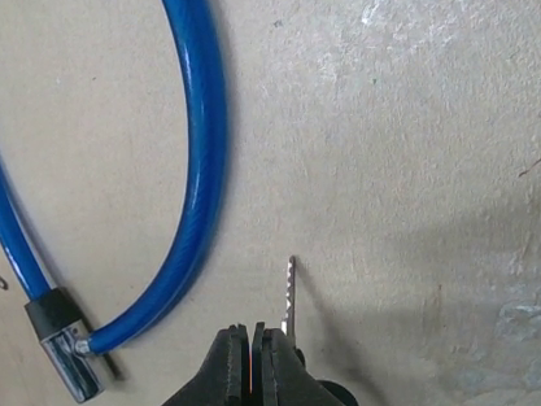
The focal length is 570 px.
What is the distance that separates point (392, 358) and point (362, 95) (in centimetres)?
8.9

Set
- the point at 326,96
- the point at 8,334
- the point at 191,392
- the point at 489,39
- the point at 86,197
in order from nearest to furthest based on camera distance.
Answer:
the point at 191,392 < the point at 489,39 < the point at 326,96 < the point at 86,197 < the point at 8,334

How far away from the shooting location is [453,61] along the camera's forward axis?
0.141 metres

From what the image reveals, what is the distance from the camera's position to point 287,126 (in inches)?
7.00

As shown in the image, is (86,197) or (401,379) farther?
(86,197)

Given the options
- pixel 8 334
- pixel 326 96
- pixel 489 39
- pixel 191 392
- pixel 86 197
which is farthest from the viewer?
pixel 8 334

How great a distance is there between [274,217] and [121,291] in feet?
0.368

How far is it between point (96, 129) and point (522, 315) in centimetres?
17.3

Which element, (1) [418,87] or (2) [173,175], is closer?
(1) [418,87]

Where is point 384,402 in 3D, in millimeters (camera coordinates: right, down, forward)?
(41, 71, 198)

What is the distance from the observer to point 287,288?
204 mm

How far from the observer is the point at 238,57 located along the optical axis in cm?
17.9

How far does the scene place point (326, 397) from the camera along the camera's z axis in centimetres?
9.0

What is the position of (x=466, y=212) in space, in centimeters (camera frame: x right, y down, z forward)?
(5.3, 0.3, 15.4)

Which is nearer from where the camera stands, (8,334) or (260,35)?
(260,35)

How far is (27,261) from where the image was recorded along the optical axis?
294 mm

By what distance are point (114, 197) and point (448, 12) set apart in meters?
0.160

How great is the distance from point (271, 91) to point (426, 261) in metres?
0.070

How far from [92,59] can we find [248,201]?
3.33 inches

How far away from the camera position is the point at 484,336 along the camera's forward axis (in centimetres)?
16.4

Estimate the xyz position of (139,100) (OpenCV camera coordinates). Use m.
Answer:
(-0.049, -0.038, 0.212)

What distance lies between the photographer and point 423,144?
154mm

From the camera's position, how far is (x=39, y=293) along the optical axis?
29.4 centimetres
